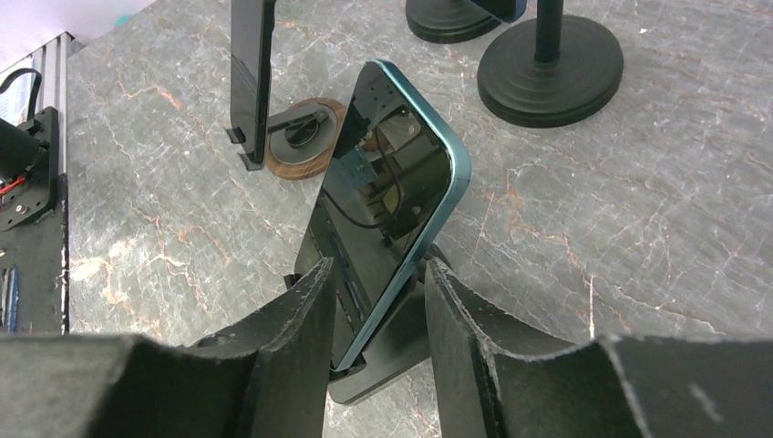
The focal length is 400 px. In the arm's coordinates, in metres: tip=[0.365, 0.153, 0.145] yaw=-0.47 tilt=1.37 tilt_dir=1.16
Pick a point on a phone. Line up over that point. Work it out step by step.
Phone: pixel (396, 182)
Where the gripper would land: (383, 268)
Offset right in the image ≈ 0.010 m
Offset up in the image ≈ 0.025 m
Image right, in the arm's axes = (cos(yaw), sin(yaw)) = (cos(-0.47), sin(-0.47)) = (0.892, -0.453)
Image up, in the arm's axes = (-sin(yaw), cos(yaw)) = (0.453, 0.892)
Move = offset right × image right + offset up × image up = 0.010 × (0.892, -0.453) + 0.025 × (0.453, 0.892) = (0.020, 0.018) m
Target = tip + move = (0.365, 0.153) + (0.020, 0.018) = (0.385, 0.171) m
Length of the move = √(0.020² + 0.018²) = 0.027 m
Lined up before the move (within 0.02 m)? 0.027 ≥ 0.02, so no
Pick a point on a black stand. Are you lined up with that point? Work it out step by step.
Black stand: pixel (546, 87)
Where the gripper would land: (383, 268)
Offset right in the image ≈ 0.101 m
Offset up in the image ≈ 0.181 m
Image right, in the arm's axes = (cos(yaw), sin(yaw)) = (cos(-0.47), sin(-0.47)) = (0.892, -0.453)
Image up, in the arm's axes = (-sin(yaw), cos(yaw)) = (0.453, 0.892)
Move = offset right × image right + offset up × image up = 0.101 × (0.892, -0.453) + 0.181 × (0.453, 0.892) = (0.172, 0.116) m
Target = tip + move = (0.365, 0.153) + (0.172, 0.116) = (0.537, 0.269) m
Length of the move = √(0.172² + 0.116²) = 0.207 m
Lined up (within 0.02 m)? 0.207 ≥ 0.02, so no
